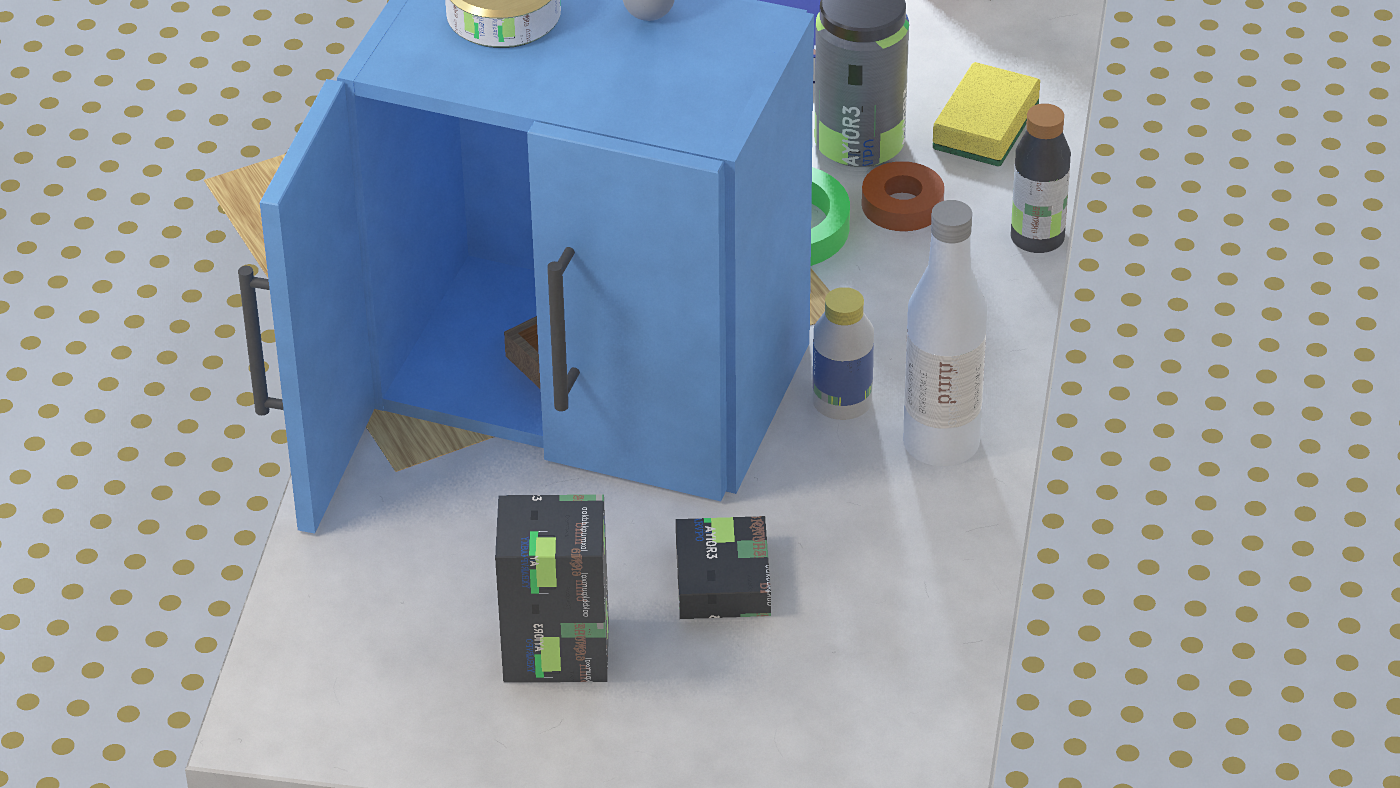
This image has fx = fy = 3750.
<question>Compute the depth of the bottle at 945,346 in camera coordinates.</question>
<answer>282 centimetres</answer>
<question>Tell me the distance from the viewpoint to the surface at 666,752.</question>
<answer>269 centimetres</answer>
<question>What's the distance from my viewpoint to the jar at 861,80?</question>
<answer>311 centimetres</answer>
